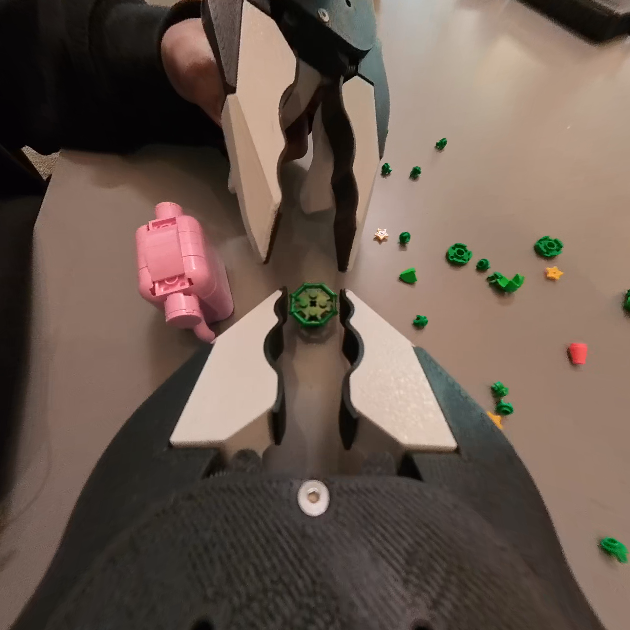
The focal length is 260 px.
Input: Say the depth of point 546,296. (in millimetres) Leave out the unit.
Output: 173
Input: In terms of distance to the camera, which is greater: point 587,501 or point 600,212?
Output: point 600,212
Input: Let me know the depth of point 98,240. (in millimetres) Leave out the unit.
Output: 199
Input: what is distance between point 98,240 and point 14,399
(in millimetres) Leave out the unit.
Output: 115
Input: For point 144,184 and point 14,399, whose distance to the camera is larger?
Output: point 144,184
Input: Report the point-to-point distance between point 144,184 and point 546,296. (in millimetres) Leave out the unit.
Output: 312
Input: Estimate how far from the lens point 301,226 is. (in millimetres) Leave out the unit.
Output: 200
